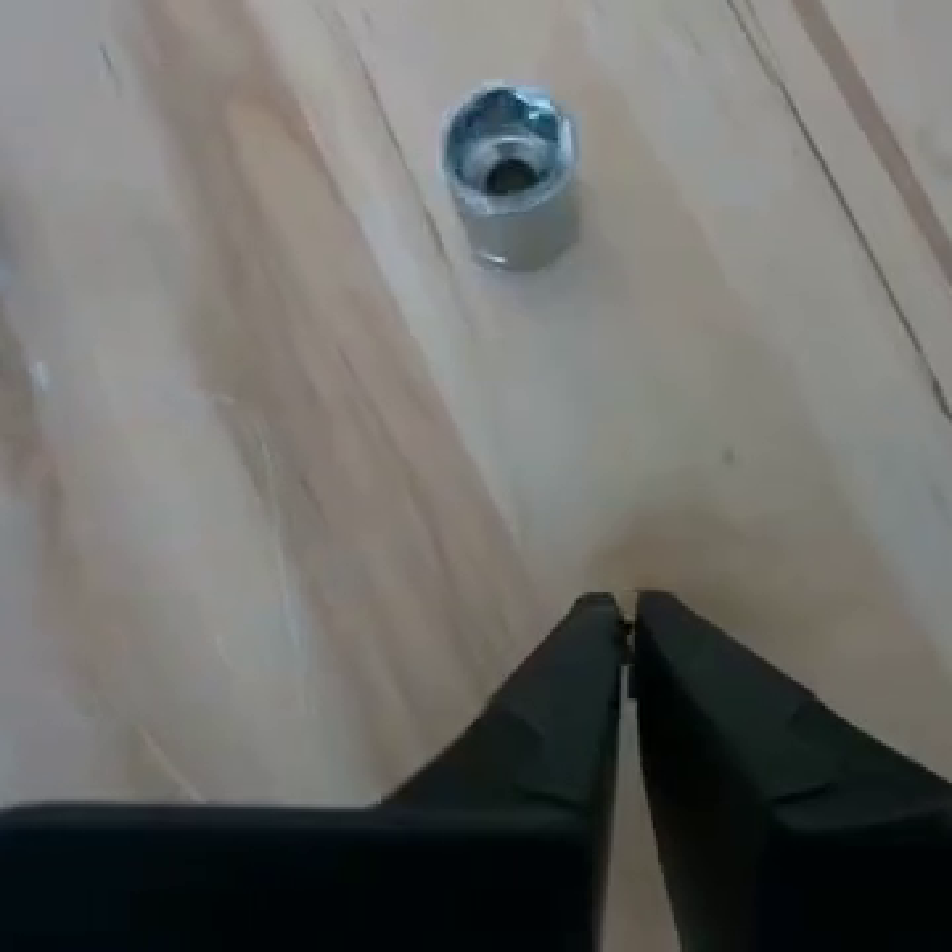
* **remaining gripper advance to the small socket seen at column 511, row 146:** 2.7 centimetres
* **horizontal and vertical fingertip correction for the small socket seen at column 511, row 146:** left 1.6 centimetres / up 5.9 centimetres
